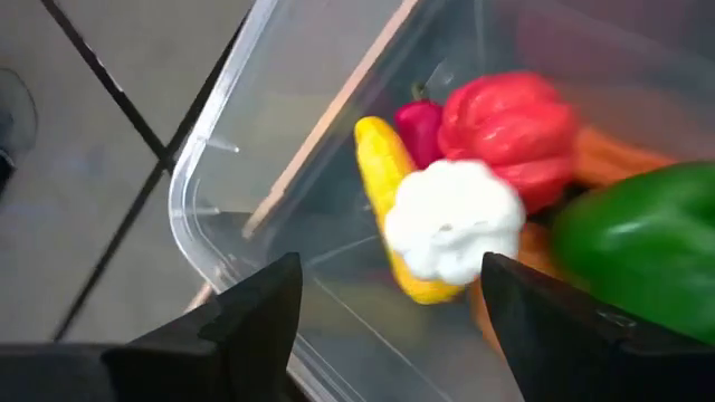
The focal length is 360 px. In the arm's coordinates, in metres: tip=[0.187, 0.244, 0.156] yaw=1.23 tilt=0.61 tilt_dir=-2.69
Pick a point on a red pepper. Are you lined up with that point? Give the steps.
Red pepper: at (508, 117)
Where the gripper would land, going straight down: (441, 254)
Offset right in the image ≈ 0.026 m
Offset up in the image ≈ 0.070 m
Image right, in the arm's axes = (cos(yaw), sin(yaw)) = (cos(1.23), sin(1.23)) = (0.334, 0.942)
Image up, in the arm's axes = (-sin(yaw), cos(yaw)) = (-0.942, 0.334)
Move = offset right * image right + offset up * image up = 0.026 * (0.334, 0.942) + 0.070 * (-0.942, 0.334) = (-0.057, 0.048) m
New position = tip + move = (0.187, 0.244) + (-0.057, 0.048) = (0.130, 0.292) m
Distance to move = sqrt((-0.057)^2 + 0.048^2) = 0.075 m
Lined up (within 0.02 m)? 0.075 >= 0.02, so no
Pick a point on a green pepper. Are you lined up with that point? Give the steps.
Green pepper: at (641, 246)
Where the gripper would land, going straight down: (441, 254)
Offset right in the image ≈ 0.074 m
Offset up in the image ≈ 0.005 m
Image right, in the arm's axes = (cos(yaw), sin(yaw)) = (cos(1.23), sin(1.23)) = (0.334, 0.942)
Image up, in the arm's axes = (-sin(yaw), cos(yaw)) = (-0.942, 0.334)
Move = offset right * image right + offset up * image up = 0.074 * (0.334, 0.942) + 0.005 * (-0.942, 0.334) = (0.020, 0.071) m
New position = tip + move = (0.187, 0.244) + (0.020, 0.071) = (0.207, 0.315) m
Distance to move = sqrt(0.020^2 + 0.071^2) = 0.074 m
Lined up (within 0.02 m)? 0.074 >= 0.02, so no
